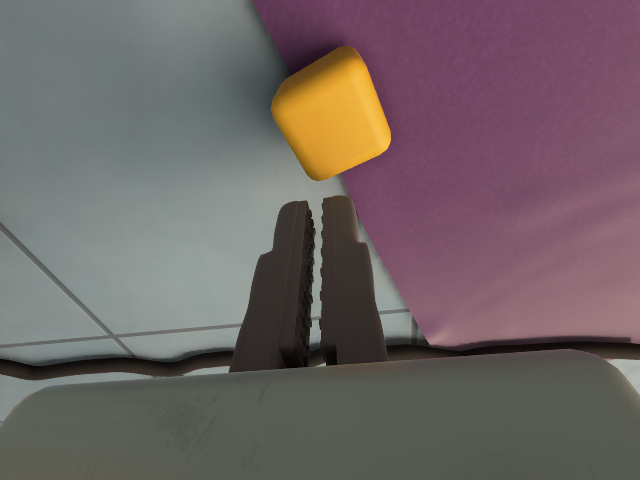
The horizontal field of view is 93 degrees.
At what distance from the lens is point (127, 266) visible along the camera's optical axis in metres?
0.194

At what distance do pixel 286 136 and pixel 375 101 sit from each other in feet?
0.102

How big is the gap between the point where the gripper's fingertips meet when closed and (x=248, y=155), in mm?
41

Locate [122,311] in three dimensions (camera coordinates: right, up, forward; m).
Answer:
(-0.147, -0.053, 0.224)

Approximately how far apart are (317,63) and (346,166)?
0.120ft

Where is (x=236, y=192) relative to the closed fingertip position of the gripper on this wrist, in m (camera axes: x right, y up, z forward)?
(-0.044, 0.001, 0.026)

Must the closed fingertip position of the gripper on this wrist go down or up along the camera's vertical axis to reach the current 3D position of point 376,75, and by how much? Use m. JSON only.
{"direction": "up", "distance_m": 0.042}

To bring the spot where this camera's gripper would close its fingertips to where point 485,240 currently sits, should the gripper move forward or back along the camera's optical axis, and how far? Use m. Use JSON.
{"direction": "forward", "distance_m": 0.039}

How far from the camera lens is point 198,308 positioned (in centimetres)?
22.0

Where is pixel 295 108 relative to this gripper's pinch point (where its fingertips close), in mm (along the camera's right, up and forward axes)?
(-8, 18, -38)

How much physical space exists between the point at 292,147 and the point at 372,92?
0.103 ft

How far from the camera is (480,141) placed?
0.136 meters

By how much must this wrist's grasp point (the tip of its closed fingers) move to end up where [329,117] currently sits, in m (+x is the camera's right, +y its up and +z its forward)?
(0.003, 0.015, -0.036)

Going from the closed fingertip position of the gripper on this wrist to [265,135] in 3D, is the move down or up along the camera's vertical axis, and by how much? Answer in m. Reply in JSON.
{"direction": "up", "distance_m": 0.025}

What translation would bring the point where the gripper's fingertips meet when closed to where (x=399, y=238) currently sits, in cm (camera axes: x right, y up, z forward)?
(4.5, -2.3, 3.9)

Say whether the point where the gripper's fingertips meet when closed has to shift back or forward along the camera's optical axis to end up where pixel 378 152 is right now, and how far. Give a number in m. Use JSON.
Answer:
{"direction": "back", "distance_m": 0.028}

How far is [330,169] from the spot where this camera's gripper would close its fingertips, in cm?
2.5

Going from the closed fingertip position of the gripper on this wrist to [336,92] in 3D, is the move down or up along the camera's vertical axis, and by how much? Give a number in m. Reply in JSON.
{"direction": "up", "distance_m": 0.021}

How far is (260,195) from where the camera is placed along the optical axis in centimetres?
16.0

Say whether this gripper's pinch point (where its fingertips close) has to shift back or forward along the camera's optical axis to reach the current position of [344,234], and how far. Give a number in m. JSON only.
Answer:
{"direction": "back", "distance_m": 0.043}
